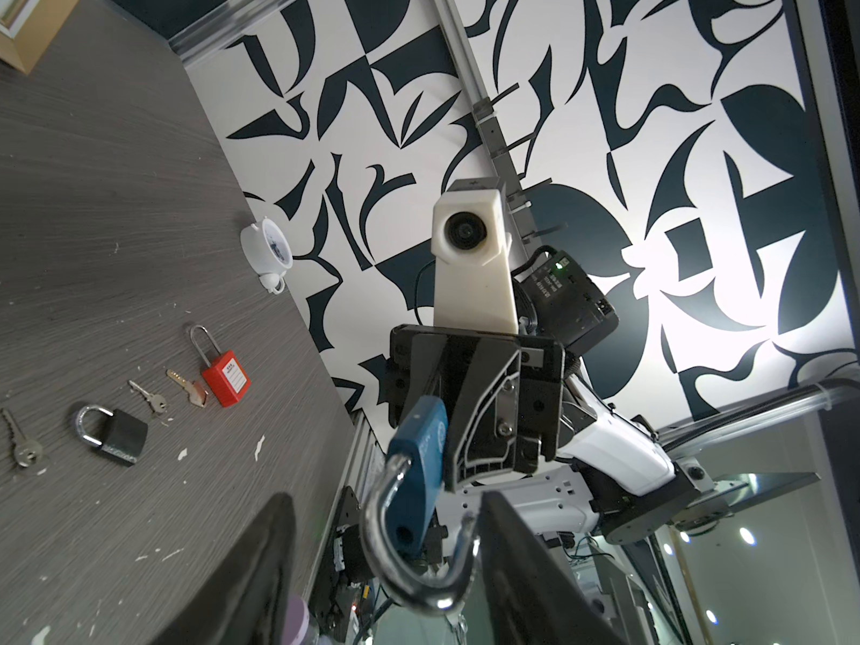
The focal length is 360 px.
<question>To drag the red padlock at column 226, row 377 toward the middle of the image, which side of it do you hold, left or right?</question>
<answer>right</answer>
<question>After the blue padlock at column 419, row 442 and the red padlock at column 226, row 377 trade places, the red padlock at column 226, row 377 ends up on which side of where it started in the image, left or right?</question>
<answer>right</answer>
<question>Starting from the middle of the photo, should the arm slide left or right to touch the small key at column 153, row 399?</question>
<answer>left</answer>
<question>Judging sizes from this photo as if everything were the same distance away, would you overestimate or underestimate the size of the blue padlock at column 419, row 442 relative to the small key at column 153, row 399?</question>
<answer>overestimate</answer>
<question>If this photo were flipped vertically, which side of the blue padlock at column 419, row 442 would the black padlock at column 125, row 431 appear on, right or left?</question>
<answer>left</answer>
